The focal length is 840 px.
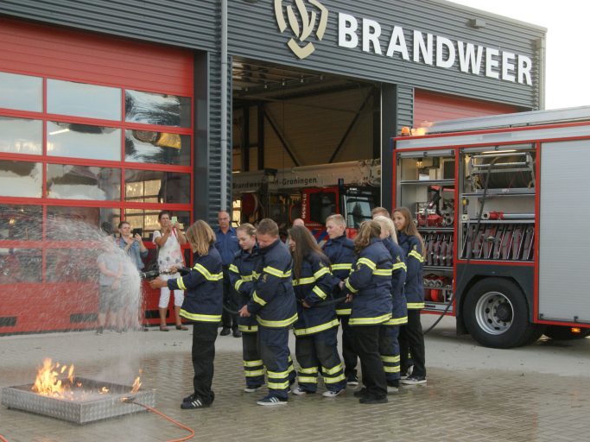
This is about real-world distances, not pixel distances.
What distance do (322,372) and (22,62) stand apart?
7.30 metres

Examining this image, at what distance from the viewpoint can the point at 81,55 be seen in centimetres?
1337

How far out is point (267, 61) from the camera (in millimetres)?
15273

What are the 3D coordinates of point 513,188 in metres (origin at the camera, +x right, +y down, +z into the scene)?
(3.09, -0.46, 11.88)

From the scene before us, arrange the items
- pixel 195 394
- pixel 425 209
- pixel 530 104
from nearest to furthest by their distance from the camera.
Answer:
pixel 195 394, pixel 425 209, pixel 530 104

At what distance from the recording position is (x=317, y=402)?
7939 mm

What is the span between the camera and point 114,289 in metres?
12.5

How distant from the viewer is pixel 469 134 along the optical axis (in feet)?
40.6

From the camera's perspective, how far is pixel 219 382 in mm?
8971

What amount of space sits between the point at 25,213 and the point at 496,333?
713cm

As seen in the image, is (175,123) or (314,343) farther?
(175,123)

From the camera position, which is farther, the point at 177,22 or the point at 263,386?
the point at 177,22

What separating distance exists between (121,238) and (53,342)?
2.03 meters

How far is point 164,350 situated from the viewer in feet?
36.9

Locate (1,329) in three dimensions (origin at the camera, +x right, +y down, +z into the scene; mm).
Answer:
(-4250, 1569, 12262)

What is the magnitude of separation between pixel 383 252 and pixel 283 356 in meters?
1.35

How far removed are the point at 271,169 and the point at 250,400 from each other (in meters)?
14.3

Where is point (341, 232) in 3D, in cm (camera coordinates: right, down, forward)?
(47, 12, 842)

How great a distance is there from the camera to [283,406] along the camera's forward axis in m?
7.74

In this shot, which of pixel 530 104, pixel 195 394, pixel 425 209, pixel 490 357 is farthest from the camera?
pixel 530 104

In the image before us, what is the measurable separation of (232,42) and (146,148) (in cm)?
243

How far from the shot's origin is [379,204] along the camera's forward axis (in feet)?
65.3

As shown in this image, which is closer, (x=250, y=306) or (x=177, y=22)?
(x=250, y=306)
